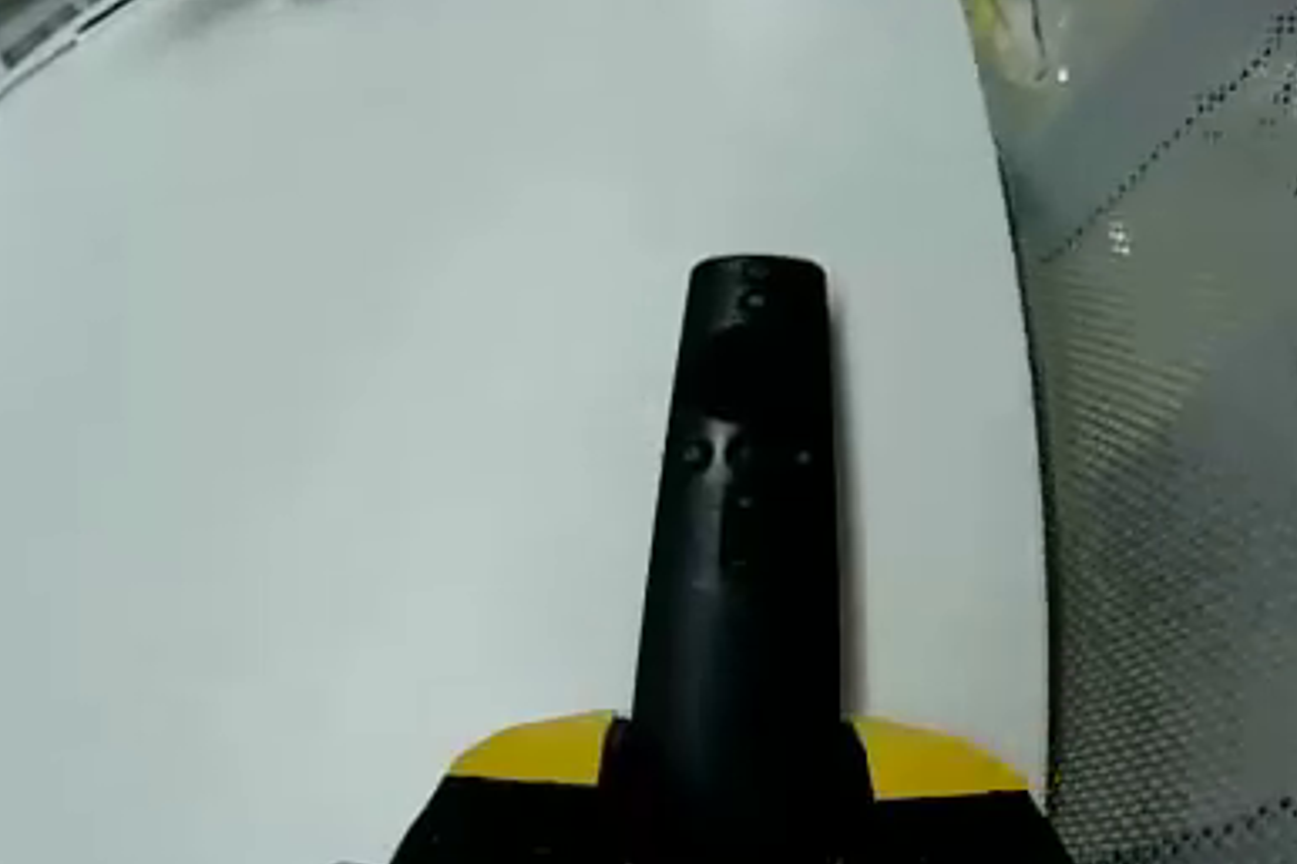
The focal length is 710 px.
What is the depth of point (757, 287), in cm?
17.2
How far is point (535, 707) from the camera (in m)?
0.129
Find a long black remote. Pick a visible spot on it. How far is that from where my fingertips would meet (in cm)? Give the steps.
Where the fingertips would meet: at (727, 637), depth ≈ 12.4 cm
Long black remote: at (730, 744), depth ≈ 10.2 cm
Ahead = object depth - fingertip depth = 10.2 - 12.4 = -2.2 cm
Right of the fingertips ≈ 0.1 cm
Down from the fingertips ≈ 1.0 cm
Distance = √(ahead² + right² + down²) = √((-2.2)² + 0.1² + 1.0²) = 2.4 cm
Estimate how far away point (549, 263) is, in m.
0.213
